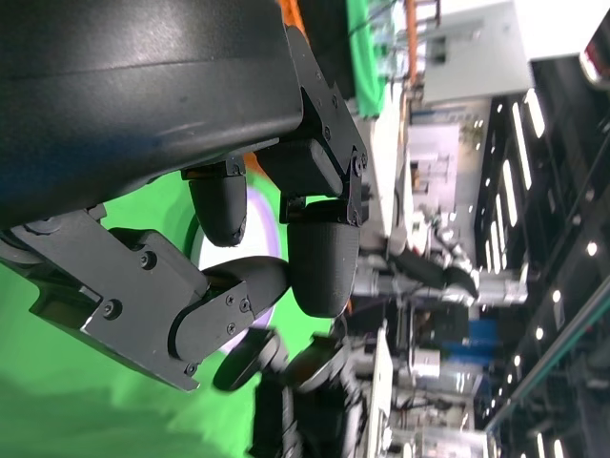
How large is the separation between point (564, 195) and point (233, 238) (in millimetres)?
6211

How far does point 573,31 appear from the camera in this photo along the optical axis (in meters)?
2.09

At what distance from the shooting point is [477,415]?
6.28 metres

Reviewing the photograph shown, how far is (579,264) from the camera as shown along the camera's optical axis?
500.1cm

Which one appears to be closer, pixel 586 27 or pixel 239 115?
pixel 239 115

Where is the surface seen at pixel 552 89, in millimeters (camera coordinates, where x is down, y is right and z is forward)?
(-2023, 3463, 5300)

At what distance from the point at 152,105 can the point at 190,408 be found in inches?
15.99

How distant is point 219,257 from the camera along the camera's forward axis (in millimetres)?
423

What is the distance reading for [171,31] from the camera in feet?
0.20

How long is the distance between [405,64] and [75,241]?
1242mm

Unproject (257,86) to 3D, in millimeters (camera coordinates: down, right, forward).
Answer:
(-30, -12, 79)

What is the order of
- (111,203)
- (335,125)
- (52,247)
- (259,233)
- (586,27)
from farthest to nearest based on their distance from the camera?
(586,27)
(259,233)
(111,203)
(335,125)
(52,247)

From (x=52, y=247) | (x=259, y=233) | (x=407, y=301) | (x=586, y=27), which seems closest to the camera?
(x=52, y=247)

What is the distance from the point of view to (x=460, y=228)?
20.459ft

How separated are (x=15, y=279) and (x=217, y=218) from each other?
16.9 centimetres

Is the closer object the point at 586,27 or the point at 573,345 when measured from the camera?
the point at 586,27

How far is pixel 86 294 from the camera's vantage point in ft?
0.23

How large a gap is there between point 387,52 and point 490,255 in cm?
586.2

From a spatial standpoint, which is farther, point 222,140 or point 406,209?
point 406,209

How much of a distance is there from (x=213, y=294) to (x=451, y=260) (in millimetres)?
2602

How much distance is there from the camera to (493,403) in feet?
20.04

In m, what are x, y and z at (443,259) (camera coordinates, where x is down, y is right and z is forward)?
(0.202, 0.908, 2.570)

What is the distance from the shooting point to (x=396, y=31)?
1015 mm
